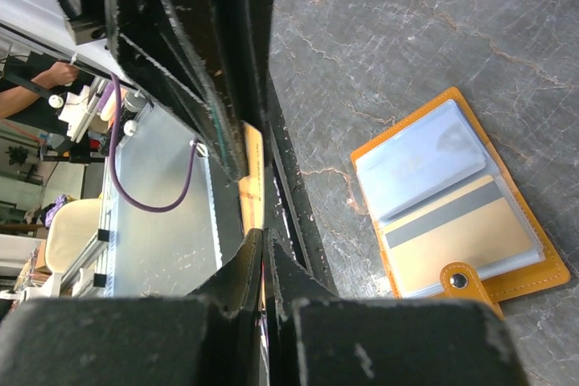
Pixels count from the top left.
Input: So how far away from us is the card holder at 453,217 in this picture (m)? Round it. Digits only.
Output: 0.24
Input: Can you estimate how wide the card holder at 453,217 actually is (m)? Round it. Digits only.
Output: 0.10
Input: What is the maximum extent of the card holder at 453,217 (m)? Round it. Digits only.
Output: 0.16
